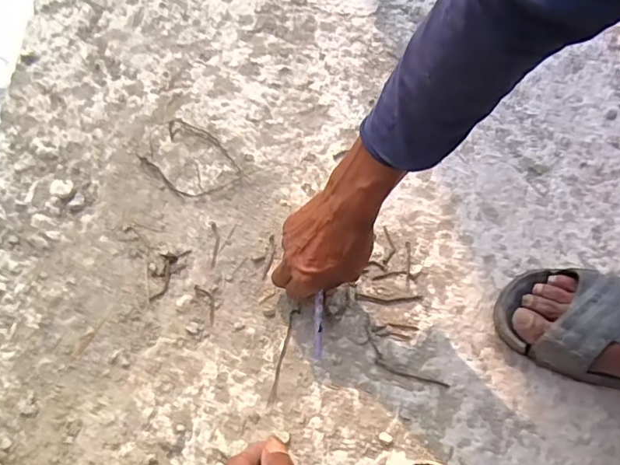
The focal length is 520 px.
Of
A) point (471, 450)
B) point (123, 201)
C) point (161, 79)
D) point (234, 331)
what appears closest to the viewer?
point (471, 450)

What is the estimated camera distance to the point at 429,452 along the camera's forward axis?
46.9 cm

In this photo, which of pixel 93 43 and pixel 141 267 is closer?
pixel 141 267

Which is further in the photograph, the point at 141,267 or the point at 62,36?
the point at 62,36

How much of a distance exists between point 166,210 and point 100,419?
221 millimetres

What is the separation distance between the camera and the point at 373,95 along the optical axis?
64.9cm

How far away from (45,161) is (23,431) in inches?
11.52

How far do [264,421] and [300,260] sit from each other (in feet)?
0.502

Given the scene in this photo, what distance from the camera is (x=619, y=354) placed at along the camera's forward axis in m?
0.460

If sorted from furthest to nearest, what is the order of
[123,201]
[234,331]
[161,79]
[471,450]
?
[161,79] > [123,201] > [234,331] > [471,450]

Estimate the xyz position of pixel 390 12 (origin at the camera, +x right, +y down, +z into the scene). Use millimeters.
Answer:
(111, -304, 714)

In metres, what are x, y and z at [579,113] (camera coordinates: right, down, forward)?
(0.345, -0.153, 0.645)

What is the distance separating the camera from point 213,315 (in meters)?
0.537

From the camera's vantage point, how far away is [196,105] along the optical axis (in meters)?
0.641

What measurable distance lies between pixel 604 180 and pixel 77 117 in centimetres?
63.3

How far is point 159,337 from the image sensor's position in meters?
0.530

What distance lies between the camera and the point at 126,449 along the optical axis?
48.5cm

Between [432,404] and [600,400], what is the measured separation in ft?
0.545

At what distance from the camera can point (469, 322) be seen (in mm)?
521

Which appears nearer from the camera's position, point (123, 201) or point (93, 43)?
point (123, 201)

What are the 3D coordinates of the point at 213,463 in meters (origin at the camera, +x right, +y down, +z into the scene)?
(-0.085, 0.205, 0.470)

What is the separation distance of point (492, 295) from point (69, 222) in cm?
45.9

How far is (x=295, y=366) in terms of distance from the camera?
1.663 ft
